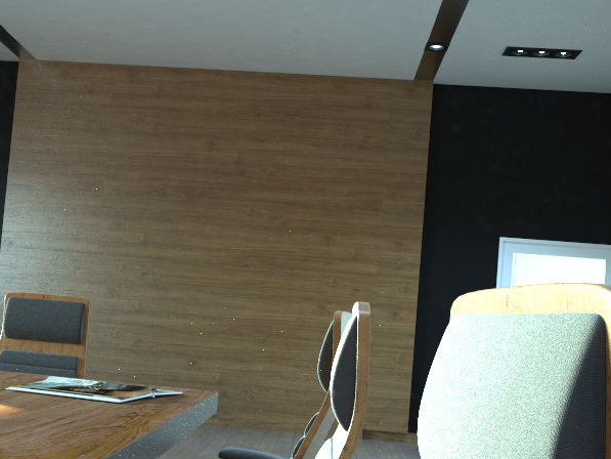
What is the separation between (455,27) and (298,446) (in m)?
6.25

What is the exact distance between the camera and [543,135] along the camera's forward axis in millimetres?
9598

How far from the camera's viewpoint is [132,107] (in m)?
9.62

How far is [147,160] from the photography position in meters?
9.55

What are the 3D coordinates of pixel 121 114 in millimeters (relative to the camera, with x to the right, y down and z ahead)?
(-1967, -1232, 9615)

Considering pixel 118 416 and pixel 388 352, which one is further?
pixel 388 352

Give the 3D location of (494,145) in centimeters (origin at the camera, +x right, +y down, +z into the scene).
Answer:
(193, -85, 960)

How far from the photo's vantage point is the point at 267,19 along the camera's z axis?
26.2ft

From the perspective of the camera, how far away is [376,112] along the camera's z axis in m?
9.56

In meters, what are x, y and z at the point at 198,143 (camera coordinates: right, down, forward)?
(-1.14, -0.90, 9.56)

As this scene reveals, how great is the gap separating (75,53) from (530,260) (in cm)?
516

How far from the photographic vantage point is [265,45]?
873 cm

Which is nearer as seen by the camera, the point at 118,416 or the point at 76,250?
the point at 118,416

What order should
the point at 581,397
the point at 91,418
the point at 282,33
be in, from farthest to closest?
the point at 282,33 → the point at 91,418 → the point at 581,397

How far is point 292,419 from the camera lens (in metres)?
9.23

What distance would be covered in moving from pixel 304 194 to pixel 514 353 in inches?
344

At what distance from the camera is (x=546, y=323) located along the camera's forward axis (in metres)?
0.72

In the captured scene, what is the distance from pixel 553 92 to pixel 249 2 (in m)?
3.66

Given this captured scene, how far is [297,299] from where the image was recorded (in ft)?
30.7

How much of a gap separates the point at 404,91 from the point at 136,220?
3096 mm

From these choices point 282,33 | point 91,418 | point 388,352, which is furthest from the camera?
point 388,352

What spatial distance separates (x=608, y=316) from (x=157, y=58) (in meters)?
9.12

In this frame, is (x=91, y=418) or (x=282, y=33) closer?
(x=91, y=418)
